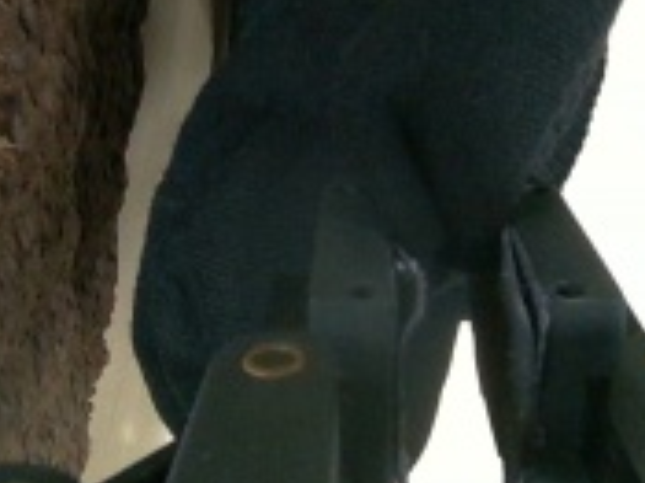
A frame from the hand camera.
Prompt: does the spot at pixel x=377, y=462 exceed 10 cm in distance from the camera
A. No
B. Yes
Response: A

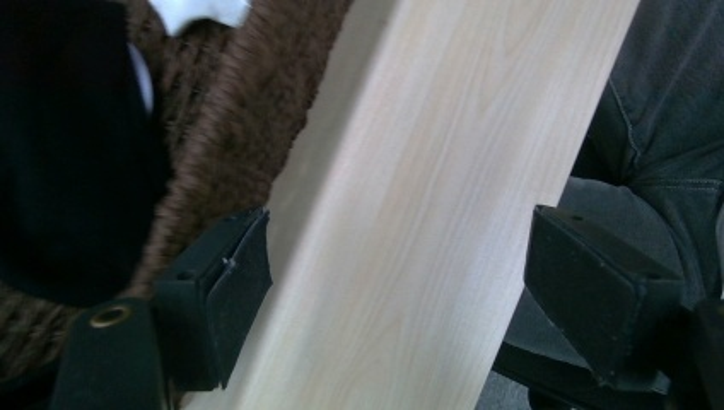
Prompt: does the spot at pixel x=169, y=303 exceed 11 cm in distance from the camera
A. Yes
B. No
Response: B

